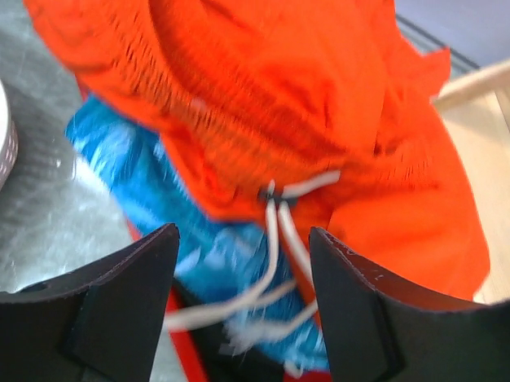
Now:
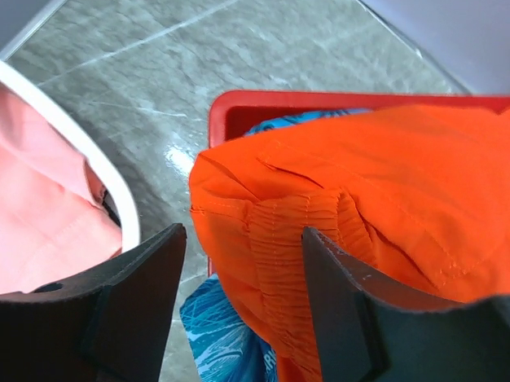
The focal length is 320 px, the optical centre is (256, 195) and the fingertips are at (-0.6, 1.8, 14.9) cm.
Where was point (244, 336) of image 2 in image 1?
[130, 134]
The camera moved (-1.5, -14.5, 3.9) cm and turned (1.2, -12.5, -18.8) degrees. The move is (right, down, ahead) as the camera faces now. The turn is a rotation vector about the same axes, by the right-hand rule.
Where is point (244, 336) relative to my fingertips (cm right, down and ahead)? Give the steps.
Same point in image 1: (130, 134)
Lens distortion: small
With the camera's turn undone = (130, 134) rotated by (-1.2, 12.5, 18.8) degrees = (228, 120)
Disparity in y = 120 - 336 = -216 px
Pixels from centre = 120 - 195 = -75 px
Depth = (focal length * move down - pixels from centre * move ahead) / disparity = (320 * (-14.5) - (-75) * 3.9) / (-216) = (-4640 - (-292.5)) / (-216) = -4347.5 / (-216) = 20.1 cm
Right of the camera ≈ -0.7 cm
Down from the camera ≈ 9.0 cm
Offset = (right, down, depth) - fingertips = (-0.7, 9.0, 20.1) - (-0.6, 1.8, 14.9) = (-0.1, 7.2, 5.2) cm
If I closed now, would that point be between the fingertips? no
